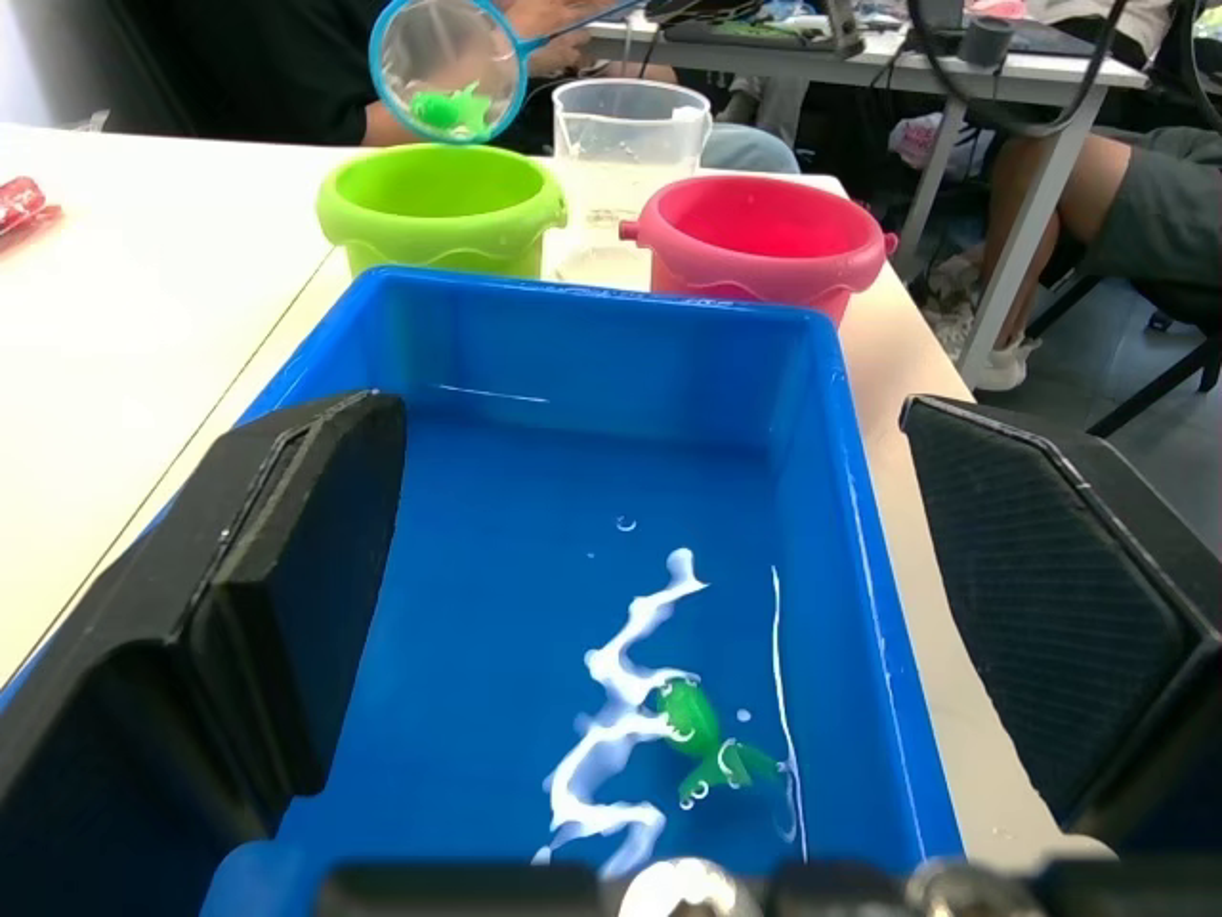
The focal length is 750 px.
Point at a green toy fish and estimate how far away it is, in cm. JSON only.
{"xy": [732, 765], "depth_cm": 20.6}
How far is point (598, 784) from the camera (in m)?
0.208
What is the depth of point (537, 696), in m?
0.229
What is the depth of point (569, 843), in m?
0.196
